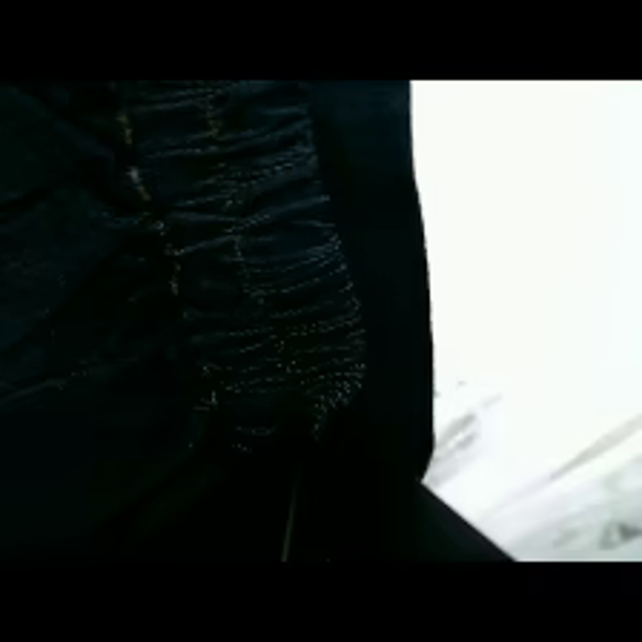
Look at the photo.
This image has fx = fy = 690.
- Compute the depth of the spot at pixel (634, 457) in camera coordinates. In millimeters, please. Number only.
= 151
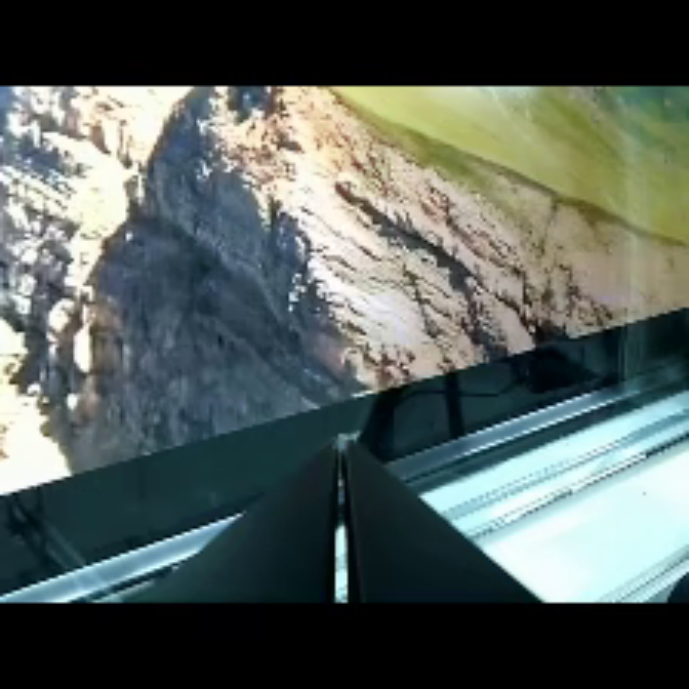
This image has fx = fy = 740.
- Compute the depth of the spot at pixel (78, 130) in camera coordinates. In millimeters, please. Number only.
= 294
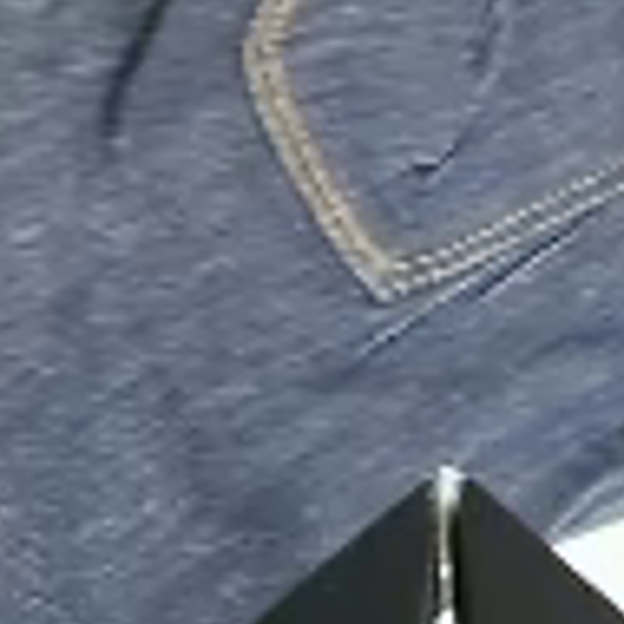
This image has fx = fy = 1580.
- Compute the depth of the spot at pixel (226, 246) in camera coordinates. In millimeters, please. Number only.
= 336
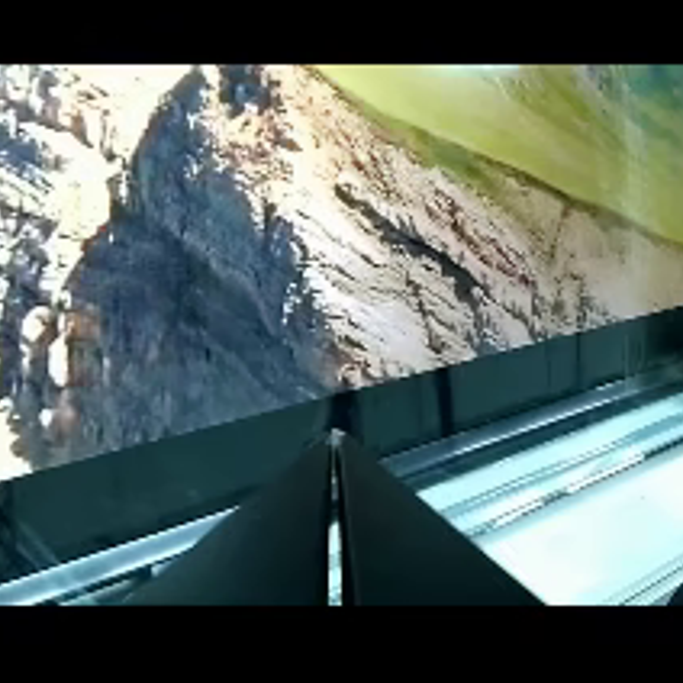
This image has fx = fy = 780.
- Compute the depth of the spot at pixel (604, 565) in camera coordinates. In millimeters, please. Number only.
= 505
